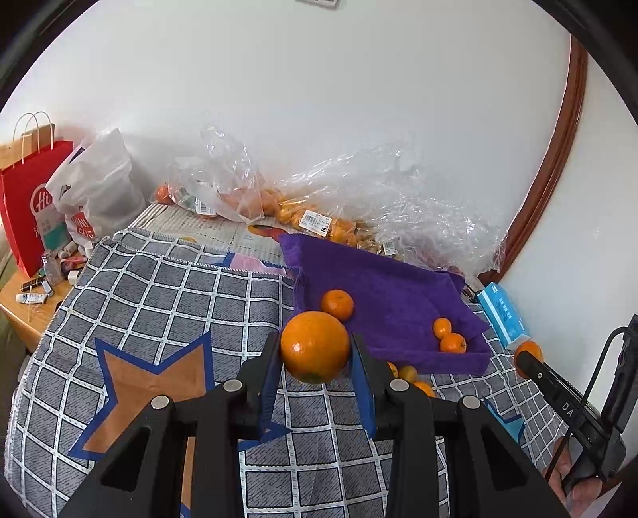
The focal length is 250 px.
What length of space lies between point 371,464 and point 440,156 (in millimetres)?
604

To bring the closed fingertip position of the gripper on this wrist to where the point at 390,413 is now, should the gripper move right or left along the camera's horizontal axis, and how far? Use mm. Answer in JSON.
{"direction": "right", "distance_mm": 25}

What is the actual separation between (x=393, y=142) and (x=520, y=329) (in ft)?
1.600

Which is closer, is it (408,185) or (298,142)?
(298,142)

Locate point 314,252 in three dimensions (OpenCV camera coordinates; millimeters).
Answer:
(0, -38, 376)

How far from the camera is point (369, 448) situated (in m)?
0.188

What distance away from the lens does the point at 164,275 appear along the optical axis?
26.8cm

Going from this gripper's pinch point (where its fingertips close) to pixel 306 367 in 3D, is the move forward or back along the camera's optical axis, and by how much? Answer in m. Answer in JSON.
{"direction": "back", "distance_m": 0.033}

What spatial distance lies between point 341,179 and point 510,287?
0.652 metres

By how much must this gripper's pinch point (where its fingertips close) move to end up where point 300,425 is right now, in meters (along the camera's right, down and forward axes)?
(-0.013, 0.101, 0.064)

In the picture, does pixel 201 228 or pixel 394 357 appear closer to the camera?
pixel 394 357

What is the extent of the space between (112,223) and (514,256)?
3.578ft

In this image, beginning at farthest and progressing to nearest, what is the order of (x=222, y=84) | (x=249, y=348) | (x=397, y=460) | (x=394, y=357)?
(x=222, y=84) → (x=394, y=357) → (x=249, y=348) → (x=397, y=460)

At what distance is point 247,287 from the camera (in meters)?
0.304

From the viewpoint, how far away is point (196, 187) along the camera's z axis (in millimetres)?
305

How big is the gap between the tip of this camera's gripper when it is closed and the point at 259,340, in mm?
130

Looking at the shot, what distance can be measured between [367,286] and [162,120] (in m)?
0.552

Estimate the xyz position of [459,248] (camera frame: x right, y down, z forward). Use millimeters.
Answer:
(302, -60, 447)

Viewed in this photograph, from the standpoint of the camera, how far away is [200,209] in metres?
0.359

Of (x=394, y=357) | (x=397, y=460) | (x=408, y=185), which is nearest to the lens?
(x=397, y=460)

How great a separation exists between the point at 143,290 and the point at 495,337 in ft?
1.995

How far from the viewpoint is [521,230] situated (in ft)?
1.864

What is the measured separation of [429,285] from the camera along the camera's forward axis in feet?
1.489

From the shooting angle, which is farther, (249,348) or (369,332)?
(369,332)

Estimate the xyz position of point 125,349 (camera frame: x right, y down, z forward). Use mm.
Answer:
(-179, 68, 174)

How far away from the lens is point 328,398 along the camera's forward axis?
22.1 cm

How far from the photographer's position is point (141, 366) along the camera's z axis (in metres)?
0.171
